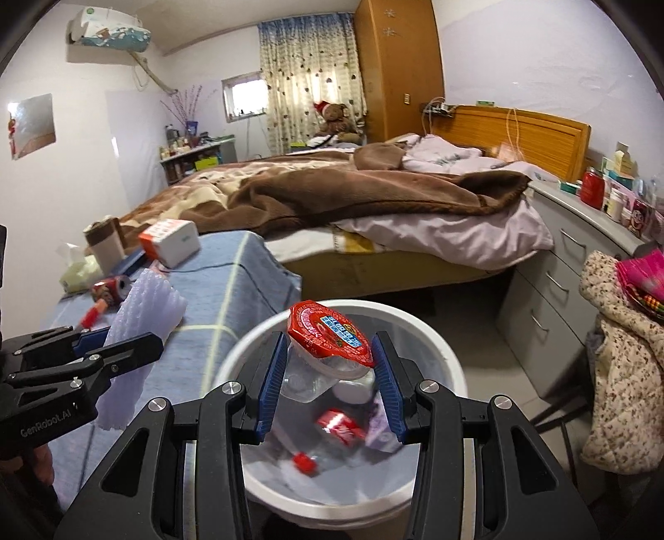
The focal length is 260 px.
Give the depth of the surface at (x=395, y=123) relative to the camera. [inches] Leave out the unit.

66.2

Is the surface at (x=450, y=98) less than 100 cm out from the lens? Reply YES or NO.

NO

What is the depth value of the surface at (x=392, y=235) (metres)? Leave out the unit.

0.637

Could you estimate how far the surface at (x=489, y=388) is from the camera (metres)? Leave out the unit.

0.631

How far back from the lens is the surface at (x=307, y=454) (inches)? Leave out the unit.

10.4

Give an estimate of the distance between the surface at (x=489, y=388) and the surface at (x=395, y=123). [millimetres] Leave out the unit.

1864

